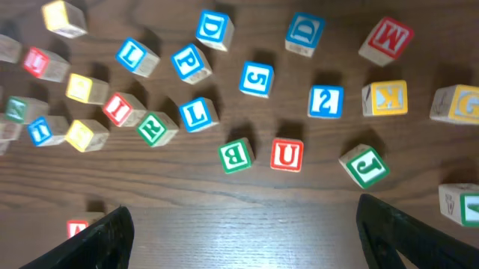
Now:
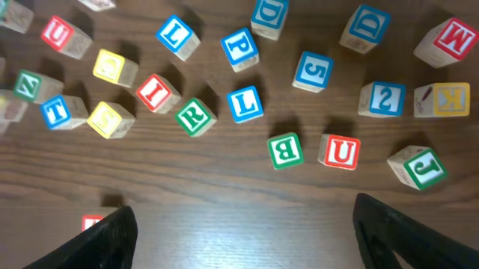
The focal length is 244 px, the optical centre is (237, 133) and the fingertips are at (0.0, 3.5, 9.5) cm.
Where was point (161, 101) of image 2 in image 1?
[124, 116]
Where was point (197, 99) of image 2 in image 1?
[157, 112]
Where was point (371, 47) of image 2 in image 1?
[312, 51]
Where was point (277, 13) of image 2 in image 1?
[219, 27]
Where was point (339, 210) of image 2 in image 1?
[295, 209]
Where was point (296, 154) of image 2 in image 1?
[243, 159]
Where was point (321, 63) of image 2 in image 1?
[262, 72]
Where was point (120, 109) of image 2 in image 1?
[95, 125]
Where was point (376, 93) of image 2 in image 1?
[316, 96]
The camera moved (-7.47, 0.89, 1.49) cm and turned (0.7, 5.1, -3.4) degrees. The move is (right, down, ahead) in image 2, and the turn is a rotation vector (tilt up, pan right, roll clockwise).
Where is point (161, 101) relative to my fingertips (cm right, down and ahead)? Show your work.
Match in image 1: (124, 116)
Lens distortion: small
Corrected for the turn = (124, 116) rotated by (-0.7, -5.1, 3.4) degrees = (98, 111)
Parallax in x = 98 − 161 = -63 px
Pixels from centre = 98 − 237 = -139 px
Depth = (focal length × move right − pixels from centre × move ahead) ÷ parallax = (244 × (-7.47) − (-139) × 1.49) ÷ (-63) = (-1822.68 − (-207.11)) ÷ (-63) = -1615.57 ÷ (-63) = 25.6 cm
Right of the camera = (x − centre x) × depth ÷ focal length = (161 − 237) × 25.6 ÷ 244 = -8.0 cm
Down from the camera = (y − centre y) × depth ÷ focal length = (101 − 133) × 25.6 ÷ 244 = -3.4 cm
Offset = (right, down, depth) − fingertips = (-8.0, -3.4, 25.6) − (0.0, 3.5, 9.5) = (-8.0, -6.9, 16.1) cm
Would closing now pinch that exact spot? no
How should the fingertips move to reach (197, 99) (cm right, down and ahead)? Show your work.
Match in image 1: (157, 112)
Lens distortion: small
Corrected for the turn = (157, 112) rotated by (-0.7, -5.1, 3.4) degrees = (134, 109)
Parallax in x = 134 − 197 = -63 px
Pixels from centre = 134 − 237 = -103 px
Depth = (focal length × move right − pixels from centre × move ahead) ÷ parallax = (244 × (-7.47) − (-103) × 1.49) ÷ (-63) = (-1822.68 − (-153.47)) ÷ (-63) = -1669.21 ÷ (-63) = 26.5 cm
Right of the camera = (x − centre x) × depth ÷ focal length = (197 − 237) × 26.5 ÷ 244 = -4.3 cm
Down from the camera = (y − centre y) × depth ÷ focal length = (99 − 133) × 26.5 ÷ 244 = -3.7 cm
Offset = (right, down, depth) − fingertips = (-4.3, -3.7, 26.5) − (0.0, 3.5, 9.5) = (-4.3, -7.2, 17.0) cm
Would closing now pinch that exact spot? no
